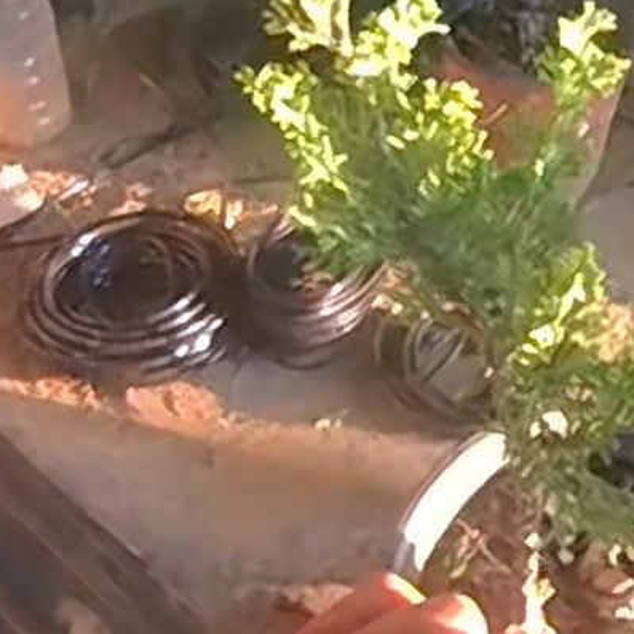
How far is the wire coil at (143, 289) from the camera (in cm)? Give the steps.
Endpoints: (24, 297), (237, 296)
Real size ≈ 10.5 cm
Apparent size = √((237 − 24)² + (297 − 296)²) = 213 px
Focal length ≈ 1220 px
Depth = focal length × real size / apparent size = 1220 × 10.5 / 213 = 60.1 cm
